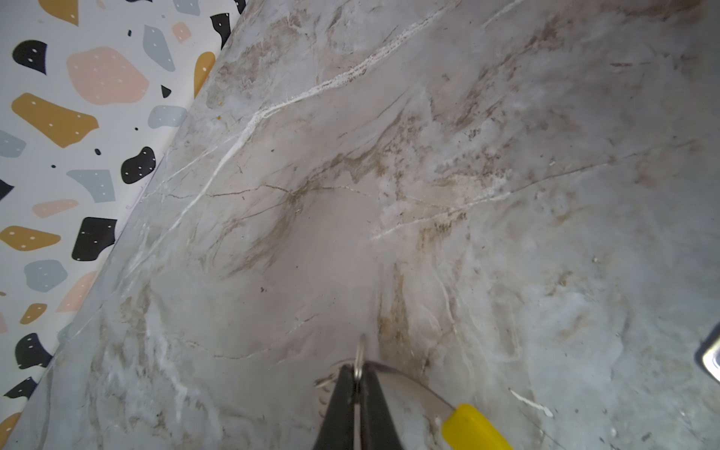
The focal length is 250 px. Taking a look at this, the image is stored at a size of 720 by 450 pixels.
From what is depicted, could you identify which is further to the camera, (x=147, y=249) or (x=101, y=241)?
(x=101, y=241)

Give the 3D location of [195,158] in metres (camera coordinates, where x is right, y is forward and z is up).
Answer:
(-0.173, 0.273, 0.081)

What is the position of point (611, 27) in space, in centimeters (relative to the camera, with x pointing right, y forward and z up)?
(14.9, 14.6, 11.4)

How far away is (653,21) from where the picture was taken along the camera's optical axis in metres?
0.139

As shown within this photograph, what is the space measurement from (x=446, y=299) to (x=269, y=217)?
15.1 centimetres

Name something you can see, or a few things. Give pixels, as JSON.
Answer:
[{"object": "glossy yellow sleeve", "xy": [475, 428]}]

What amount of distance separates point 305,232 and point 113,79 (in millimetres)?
281

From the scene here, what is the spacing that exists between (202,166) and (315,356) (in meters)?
0.219

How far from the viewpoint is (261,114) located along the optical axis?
9.74 inches

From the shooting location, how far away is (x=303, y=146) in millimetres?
217

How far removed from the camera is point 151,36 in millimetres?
280

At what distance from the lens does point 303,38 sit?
9.76 inches

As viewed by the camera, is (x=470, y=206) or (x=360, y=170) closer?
(x=470, y=206)

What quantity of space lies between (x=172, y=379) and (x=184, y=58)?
0.339m

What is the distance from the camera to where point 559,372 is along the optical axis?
0.122 meters

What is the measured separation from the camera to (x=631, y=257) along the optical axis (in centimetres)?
12.1

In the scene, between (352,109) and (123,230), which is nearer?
(352,109)

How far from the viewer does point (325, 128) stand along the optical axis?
21.2 centimetres
